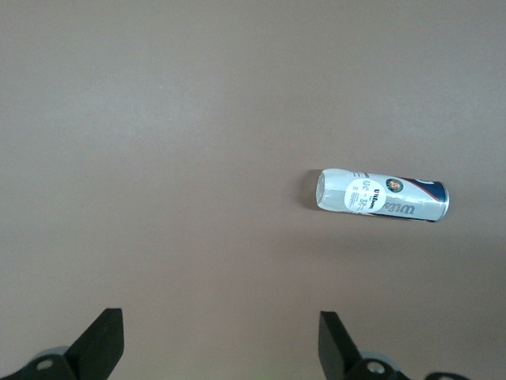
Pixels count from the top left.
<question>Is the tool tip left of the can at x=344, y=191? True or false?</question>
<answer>True.</answer>
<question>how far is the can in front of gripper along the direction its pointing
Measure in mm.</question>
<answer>400 millimetres.</answer>
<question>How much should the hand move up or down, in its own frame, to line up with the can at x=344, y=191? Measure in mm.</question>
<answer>Up: 49 millimetres.</answer>
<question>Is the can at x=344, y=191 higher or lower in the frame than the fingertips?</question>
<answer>Higher.</answer>
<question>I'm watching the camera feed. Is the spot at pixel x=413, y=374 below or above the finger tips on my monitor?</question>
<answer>Below.</answer>
